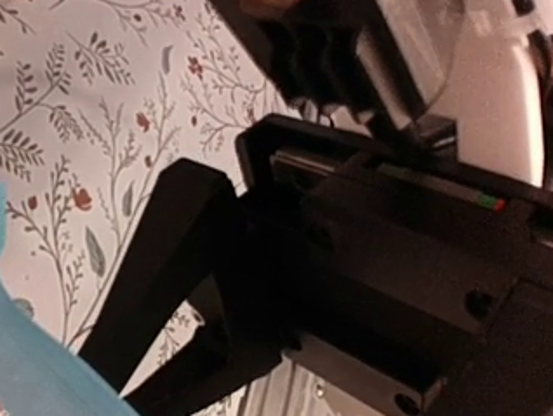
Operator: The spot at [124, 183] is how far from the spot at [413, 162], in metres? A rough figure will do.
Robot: 0.21 m
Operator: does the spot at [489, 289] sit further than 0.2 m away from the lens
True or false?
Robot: False
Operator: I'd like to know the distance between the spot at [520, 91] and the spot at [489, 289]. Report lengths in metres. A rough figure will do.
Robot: 0.04 m
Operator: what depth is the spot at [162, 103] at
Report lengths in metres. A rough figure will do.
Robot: 0.36 m
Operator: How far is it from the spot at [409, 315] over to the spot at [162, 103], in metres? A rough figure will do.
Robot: 0.26 m
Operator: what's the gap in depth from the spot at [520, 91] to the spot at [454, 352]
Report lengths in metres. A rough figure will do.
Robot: 0.02 m
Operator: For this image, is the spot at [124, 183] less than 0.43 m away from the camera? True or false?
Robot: True
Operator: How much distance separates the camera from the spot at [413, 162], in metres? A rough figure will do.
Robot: 0.13 m
